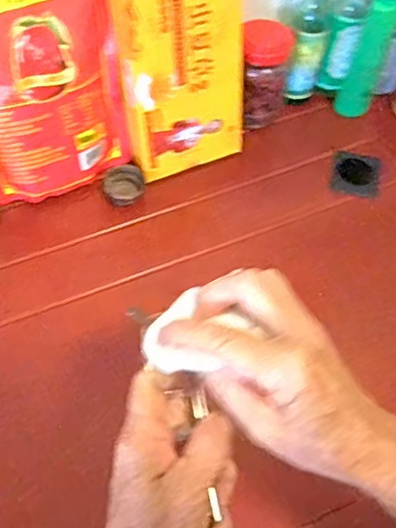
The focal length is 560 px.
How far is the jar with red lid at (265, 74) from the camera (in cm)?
70.9
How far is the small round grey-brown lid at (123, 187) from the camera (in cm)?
69.8
